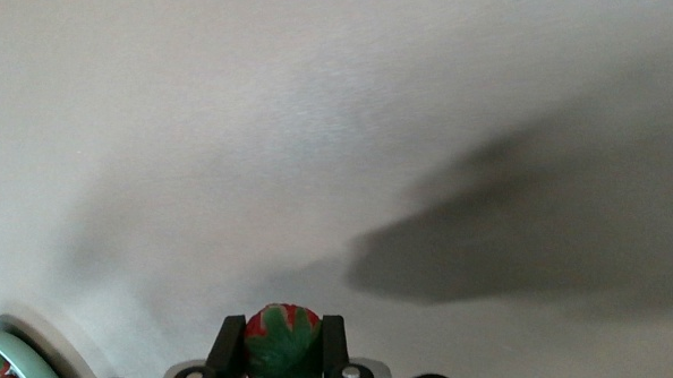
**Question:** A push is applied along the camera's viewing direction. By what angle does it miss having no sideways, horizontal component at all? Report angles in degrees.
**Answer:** 36

